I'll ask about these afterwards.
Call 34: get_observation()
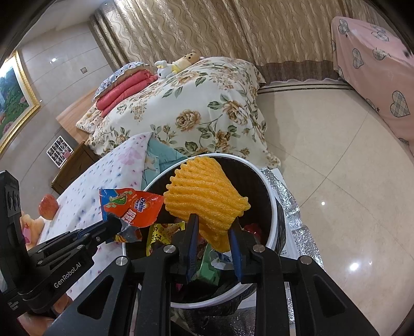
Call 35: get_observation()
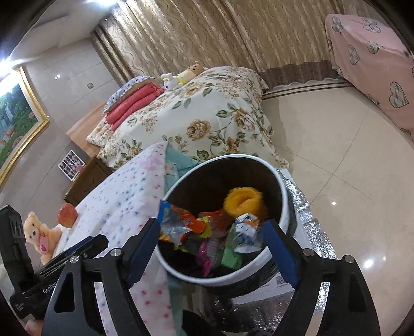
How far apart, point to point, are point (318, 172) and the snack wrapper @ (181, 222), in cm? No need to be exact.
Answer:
Around 70 centimeters.
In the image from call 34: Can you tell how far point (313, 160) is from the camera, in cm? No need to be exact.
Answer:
The camera is 67 centimeters from point (313, 160).
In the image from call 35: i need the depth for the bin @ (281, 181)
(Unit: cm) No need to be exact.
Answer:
Approximately 18 centimeters.
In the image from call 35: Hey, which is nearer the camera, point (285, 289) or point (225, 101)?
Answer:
Point (285, 289) is closer.
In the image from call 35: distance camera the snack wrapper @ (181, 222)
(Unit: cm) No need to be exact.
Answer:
Approximately 22 centimeters.
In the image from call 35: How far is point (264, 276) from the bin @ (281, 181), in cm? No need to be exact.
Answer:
It comes to 11 centimeters.
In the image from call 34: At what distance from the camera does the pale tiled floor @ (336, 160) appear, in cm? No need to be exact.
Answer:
Around 61 centimeters.
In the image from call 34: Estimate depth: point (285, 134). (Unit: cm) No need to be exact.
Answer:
Roughly 86 centimeters from the viewpoint.
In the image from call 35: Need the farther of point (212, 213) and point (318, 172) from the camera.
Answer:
Farther: point (318, 172)
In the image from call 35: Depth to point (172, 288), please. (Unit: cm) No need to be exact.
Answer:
Around 17 centimeters.
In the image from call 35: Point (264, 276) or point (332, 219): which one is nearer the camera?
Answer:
It looks like point (264, 276) is nearer.
